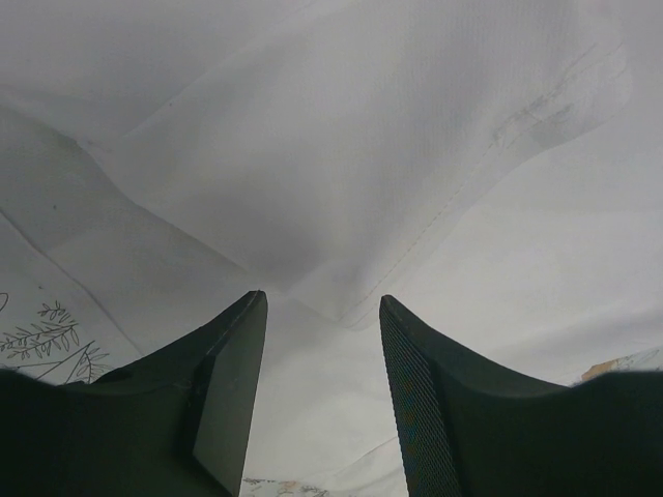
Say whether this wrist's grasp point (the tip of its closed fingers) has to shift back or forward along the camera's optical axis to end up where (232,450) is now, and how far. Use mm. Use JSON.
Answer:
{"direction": "back", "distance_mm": 50}

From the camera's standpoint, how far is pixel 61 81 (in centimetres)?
12.2

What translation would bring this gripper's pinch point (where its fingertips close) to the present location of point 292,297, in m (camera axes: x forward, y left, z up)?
(0.038, 0.013, -0.003)

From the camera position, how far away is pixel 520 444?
0.048 m

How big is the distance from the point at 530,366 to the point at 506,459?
243 millimetres

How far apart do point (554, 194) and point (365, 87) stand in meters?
0.109

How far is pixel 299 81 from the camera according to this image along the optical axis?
0.137m

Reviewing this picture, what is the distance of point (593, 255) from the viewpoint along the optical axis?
8.56 inches

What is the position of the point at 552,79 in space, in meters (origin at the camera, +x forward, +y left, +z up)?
(0.157, -0.089, 0.068)

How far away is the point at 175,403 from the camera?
0.061 meters

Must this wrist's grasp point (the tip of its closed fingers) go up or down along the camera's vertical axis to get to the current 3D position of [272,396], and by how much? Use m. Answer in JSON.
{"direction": "down", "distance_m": 0.061}

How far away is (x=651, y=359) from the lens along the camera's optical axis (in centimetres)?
29.3

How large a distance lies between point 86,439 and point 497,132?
169 mm

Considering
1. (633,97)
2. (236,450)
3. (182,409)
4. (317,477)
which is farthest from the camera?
(317,477)

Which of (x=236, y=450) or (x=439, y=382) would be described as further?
(x=236, y=450)

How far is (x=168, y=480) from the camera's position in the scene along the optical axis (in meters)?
0.066

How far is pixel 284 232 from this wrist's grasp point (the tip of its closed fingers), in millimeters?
35

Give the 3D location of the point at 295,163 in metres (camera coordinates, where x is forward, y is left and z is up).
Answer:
(0.152, 0.010, 0.033)

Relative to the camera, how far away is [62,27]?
115 millimetres

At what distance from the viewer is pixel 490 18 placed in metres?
0.139

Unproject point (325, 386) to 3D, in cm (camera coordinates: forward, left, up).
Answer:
(22.7, -0.1, -7.5)

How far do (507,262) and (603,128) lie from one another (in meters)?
0.072

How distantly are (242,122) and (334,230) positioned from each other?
58 millimetres

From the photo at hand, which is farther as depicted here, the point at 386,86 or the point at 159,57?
the point at 386,86

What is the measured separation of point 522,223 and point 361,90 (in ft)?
0.348

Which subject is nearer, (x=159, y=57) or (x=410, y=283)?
(x=159, y=57)

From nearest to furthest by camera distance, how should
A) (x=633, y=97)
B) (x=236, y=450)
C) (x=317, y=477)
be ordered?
(x=236, y=450), (x=633, y=97), (x=317, y=477)
